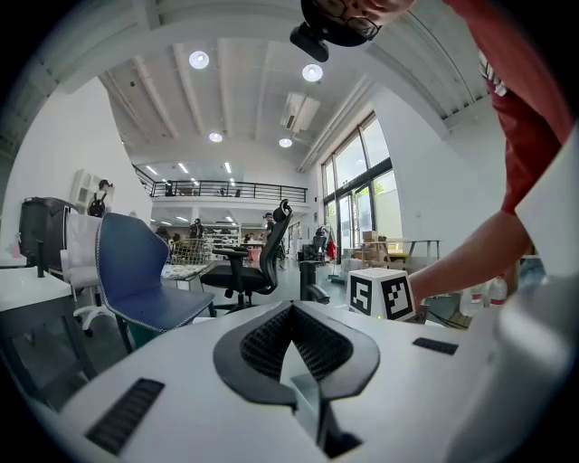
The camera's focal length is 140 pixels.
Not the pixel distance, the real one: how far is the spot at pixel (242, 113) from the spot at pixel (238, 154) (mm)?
1838 mm

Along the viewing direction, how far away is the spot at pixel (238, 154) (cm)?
565.5 cm

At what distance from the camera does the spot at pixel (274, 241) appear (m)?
1.069 m

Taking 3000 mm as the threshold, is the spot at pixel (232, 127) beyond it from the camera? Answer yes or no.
yes

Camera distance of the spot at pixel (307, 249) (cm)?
561.5 cm

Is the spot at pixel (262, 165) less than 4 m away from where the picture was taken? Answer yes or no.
no

